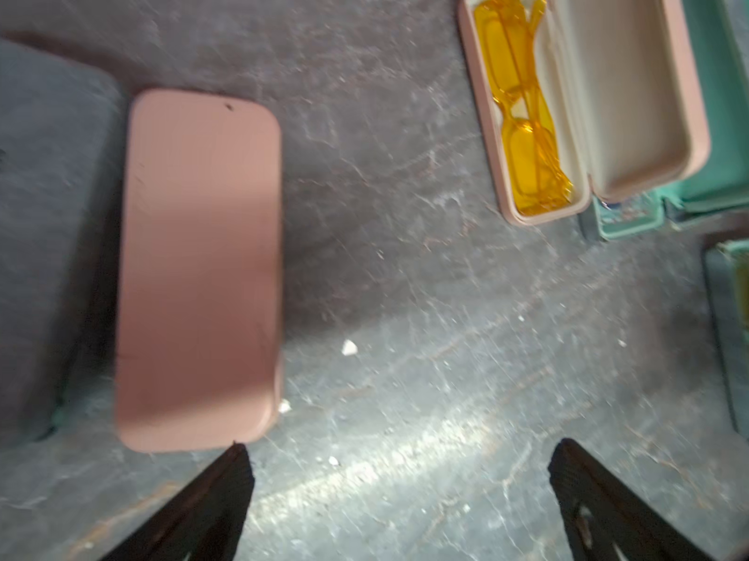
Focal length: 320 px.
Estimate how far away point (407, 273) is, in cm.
21.3
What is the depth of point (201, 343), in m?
0.150
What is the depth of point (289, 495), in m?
0.184
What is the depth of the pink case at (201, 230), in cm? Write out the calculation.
True span ≈ 16.1 cm
Endpoints: (197, 448), (205, 94)
Span in pixels = √((205 - 197)² + (448 - 94)²) = 354 px
Depth = focal length · true span / span in pixels = 320 · 16.1 / 354 = 14.6 cm
